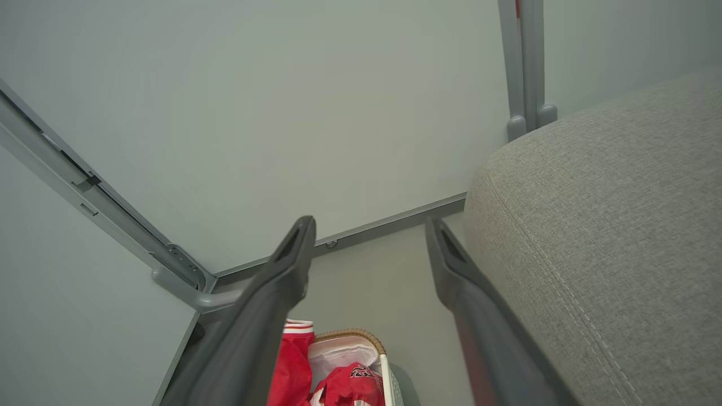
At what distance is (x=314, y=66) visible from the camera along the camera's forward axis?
1.723 ft

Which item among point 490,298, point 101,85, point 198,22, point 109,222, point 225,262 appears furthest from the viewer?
point 225,262

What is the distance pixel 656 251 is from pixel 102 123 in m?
0.878

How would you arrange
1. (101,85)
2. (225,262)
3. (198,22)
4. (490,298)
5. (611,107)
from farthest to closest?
(225,262)
(101,85)
(198,22)
(611,107)
(490,298)

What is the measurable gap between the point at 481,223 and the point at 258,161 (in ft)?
1.656

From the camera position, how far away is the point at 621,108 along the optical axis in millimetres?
301

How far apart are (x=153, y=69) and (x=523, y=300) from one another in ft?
2.286

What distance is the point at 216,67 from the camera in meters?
0.517

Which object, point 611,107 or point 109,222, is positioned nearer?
point 611,107

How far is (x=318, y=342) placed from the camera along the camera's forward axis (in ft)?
1.541

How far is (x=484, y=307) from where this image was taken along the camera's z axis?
0.070m

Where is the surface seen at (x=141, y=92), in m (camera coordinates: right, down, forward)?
(-0.441, -0.221, 0.537)

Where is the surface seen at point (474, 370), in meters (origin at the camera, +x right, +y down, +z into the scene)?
(0.027, 0.040, 0.065)

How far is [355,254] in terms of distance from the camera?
0.799m

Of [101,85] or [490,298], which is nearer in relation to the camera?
[490,298]

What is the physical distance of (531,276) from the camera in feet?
0.798

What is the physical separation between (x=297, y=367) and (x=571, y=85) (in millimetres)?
741

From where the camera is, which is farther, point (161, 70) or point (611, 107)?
point (161, 70)

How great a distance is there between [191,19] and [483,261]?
1.998ft

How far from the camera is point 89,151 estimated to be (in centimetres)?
60.7

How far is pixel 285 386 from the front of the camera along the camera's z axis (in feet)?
1.334

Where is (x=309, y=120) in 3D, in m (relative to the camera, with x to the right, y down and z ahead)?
(-0.110, -0.175, 0.586)

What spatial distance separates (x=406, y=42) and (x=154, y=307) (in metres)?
0.813
